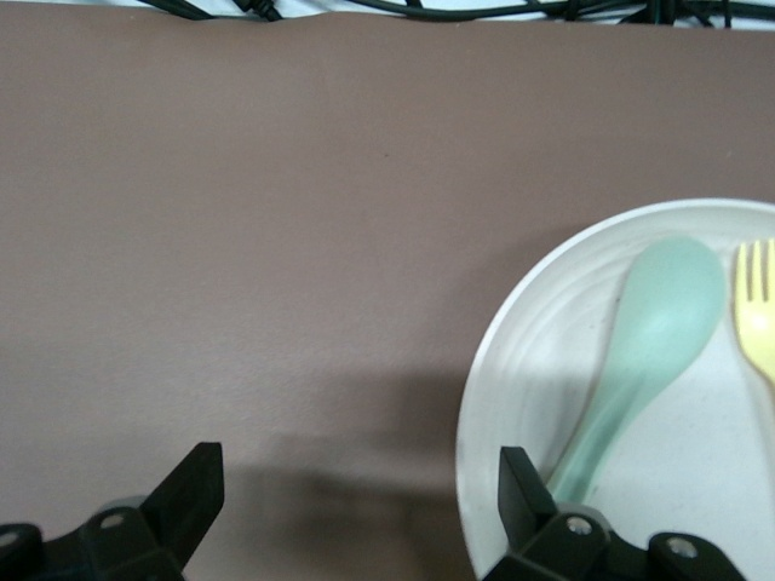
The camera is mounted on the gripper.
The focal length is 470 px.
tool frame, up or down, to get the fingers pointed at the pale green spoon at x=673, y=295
Up.
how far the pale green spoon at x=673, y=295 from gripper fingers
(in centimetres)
13.5 cm.
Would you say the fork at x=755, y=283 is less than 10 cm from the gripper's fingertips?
No.
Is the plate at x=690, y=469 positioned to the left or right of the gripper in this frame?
Right.
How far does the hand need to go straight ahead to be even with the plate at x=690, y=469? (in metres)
0.019 m.
